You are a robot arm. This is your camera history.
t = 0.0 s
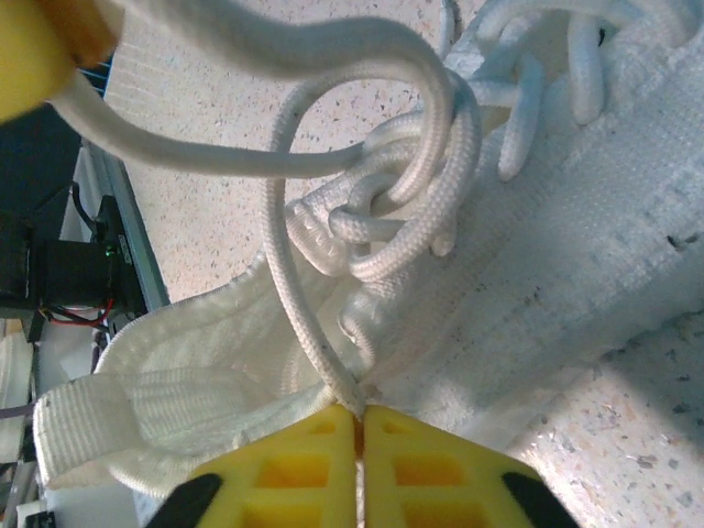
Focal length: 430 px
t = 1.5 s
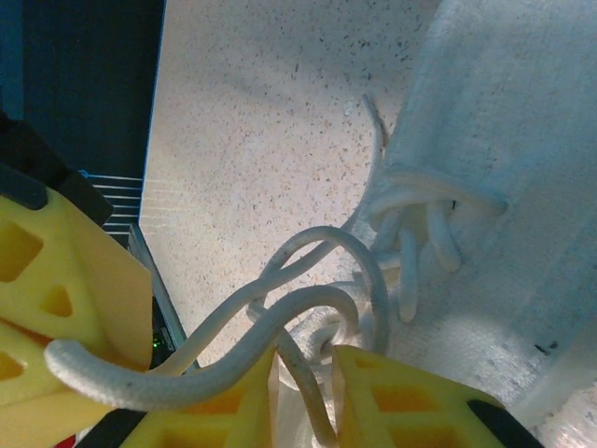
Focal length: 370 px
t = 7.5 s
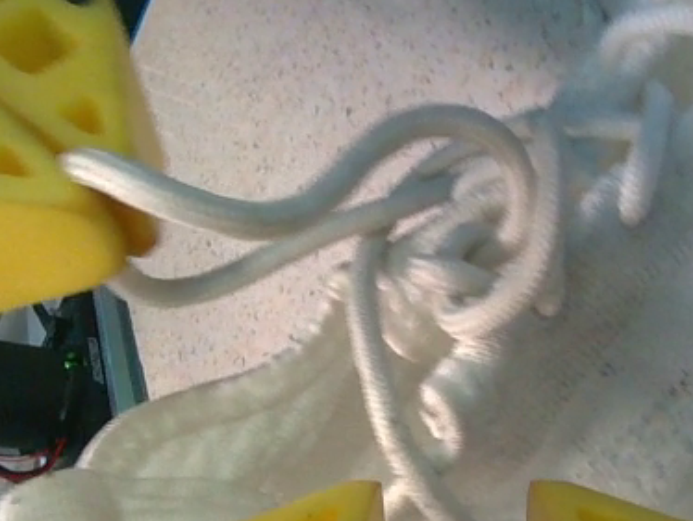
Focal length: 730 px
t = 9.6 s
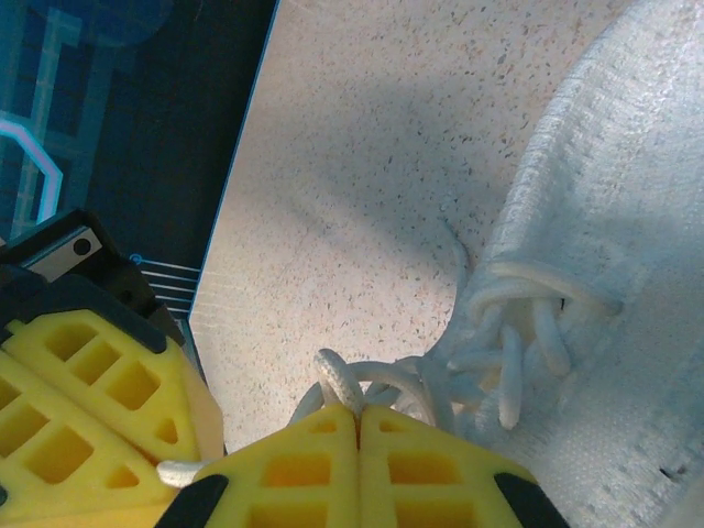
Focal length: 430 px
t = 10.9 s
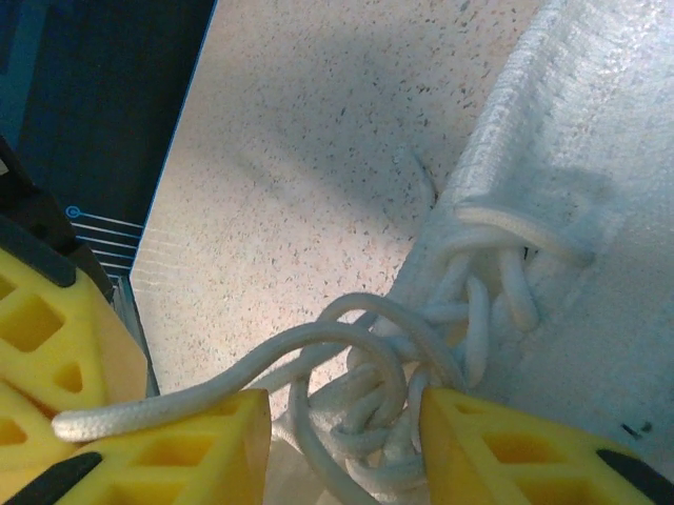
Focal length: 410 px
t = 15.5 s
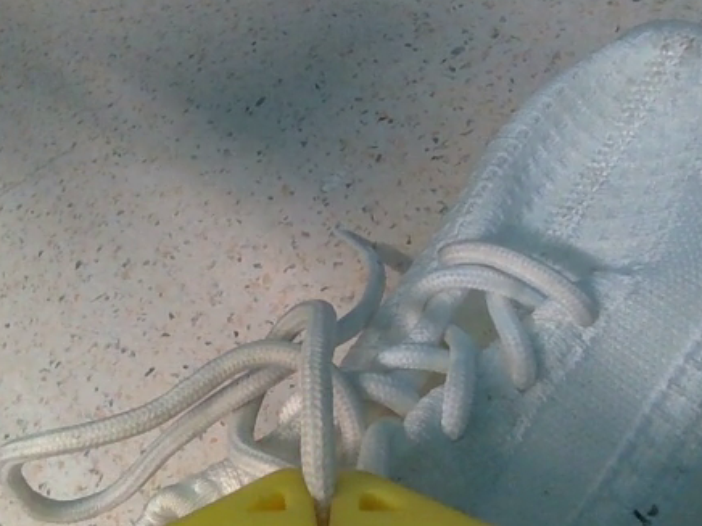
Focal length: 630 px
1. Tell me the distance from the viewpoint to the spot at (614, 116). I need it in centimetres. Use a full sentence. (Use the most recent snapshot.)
Measured from the camera, the spot at (614, 116) is 16.8 cm away.
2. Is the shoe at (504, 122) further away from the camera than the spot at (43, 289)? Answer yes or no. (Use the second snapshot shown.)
Yes
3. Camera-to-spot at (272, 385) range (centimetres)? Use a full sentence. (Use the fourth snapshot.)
The range from the camera to the spot at (272, 385) is 34.9 cm.
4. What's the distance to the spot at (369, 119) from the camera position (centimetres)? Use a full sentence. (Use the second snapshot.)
The spot at (369, 119) appears at a camera distance of 18.5 cm.
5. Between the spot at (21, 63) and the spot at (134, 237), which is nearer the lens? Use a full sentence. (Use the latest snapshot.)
Comparing the spot at (134, 237) and the spot at (21, 63), the smaller distance from the camera belongs to the spot at (134, 237).
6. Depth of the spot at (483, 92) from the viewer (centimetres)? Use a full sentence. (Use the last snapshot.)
The range from the camera to the spot at (483, 92) is 22.9 cm.
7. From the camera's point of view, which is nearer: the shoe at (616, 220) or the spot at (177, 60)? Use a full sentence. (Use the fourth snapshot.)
Between the shoe at (616, 220) and the spot at (177, 60), the one closer to the camera is the shoe at (616, 220).
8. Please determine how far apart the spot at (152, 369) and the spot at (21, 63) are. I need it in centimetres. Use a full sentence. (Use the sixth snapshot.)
The spot at (152, 369) and the spot at (21, 63) are 26.2 cm apart.
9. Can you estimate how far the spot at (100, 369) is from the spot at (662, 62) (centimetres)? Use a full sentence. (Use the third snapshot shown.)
Measured point to point, the spot at (662, 62) and the spot at (100, 369) are 42.4 cm apart.
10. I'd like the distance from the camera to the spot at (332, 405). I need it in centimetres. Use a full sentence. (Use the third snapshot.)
From the lens, the spot at (332, 405) is about 13.6 cm away.
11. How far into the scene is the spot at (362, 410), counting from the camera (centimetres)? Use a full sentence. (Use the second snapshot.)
Seen from the camera, the spot at (362, 410) lies at a depth of 6.1 cm.
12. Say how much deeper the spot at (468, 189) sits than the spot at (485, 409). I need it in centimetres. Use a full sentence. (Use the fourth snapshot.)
Along the depth axis, the spot at (468, 189) lies beyond the spot at (485, 409) by 9.6 cm.
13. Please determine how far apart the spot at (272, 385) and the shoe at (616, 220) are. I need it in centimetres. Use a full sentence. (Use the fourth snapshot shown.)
The spot at (272, 385) and the shoe at (616, 220) are 29.0 cm apart.
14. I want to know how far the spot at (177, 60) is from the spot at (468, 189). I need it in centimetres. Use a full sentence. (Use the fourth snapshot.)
As the crow flies, the spot at (177, 60) to the spot at (468, 189) is 54.5 cm.
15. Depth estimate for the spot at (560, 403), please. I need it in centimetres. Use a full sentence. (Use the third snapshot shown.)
The spot at (560, 403) sits 11.6 cm from the camera.
